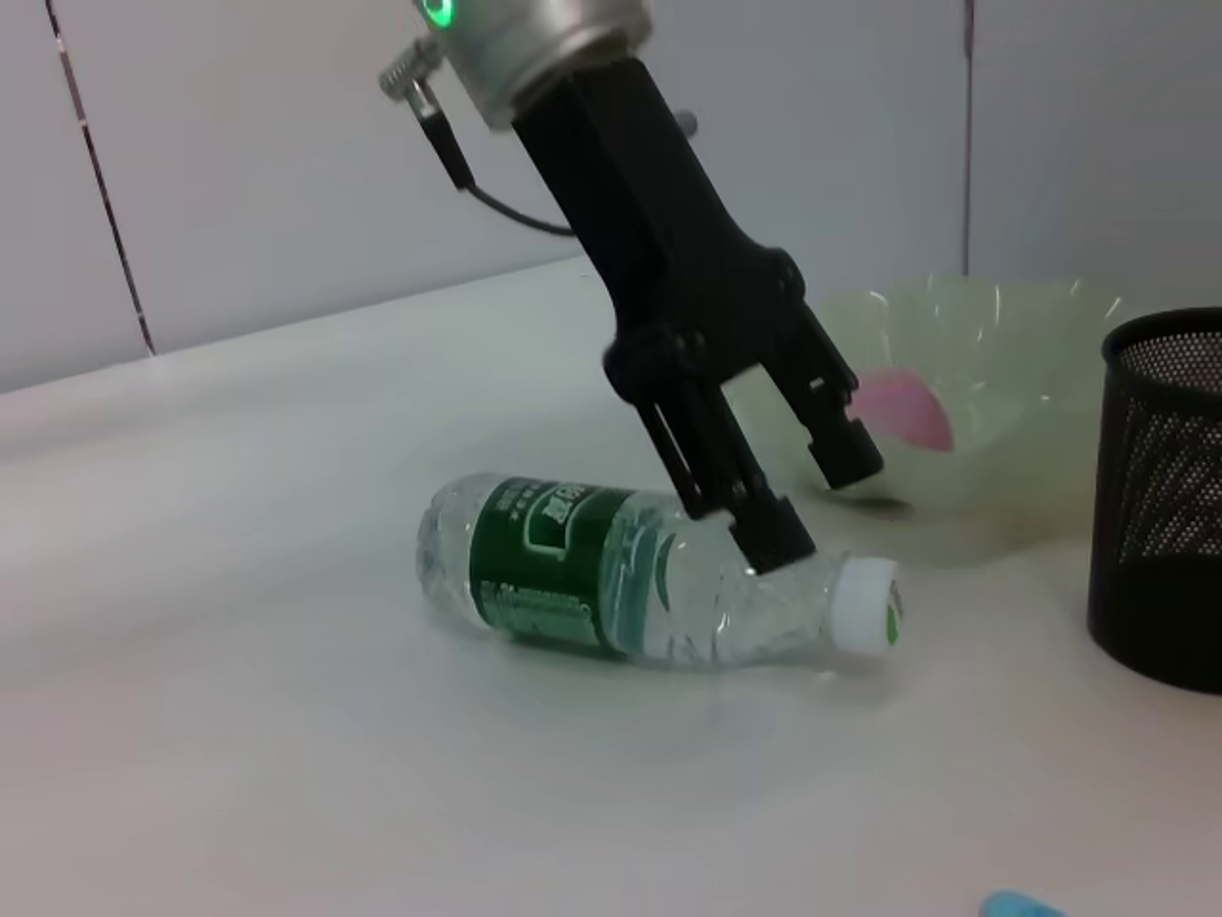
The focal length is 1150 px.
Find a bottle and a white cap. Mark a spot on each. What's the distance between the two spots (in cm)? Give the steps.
Bottle: at (604, 572), depth: about 40.0 cm
White cap: at (867, 612), depth: about 38.0 cm
Offset in the image plane: about 8.7 cm
Depth offset = 40.0 - 38.0 = 2.0 cm
Distance = sqrt(offset in the image plane^2 + depth offset^2) = sqrt(8.7^2 + 2.0^2) = 8.9 cm
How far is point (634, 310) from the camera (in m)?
0.329
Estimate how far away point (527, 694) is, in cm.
41.6
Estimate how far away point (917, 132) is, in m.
0.662
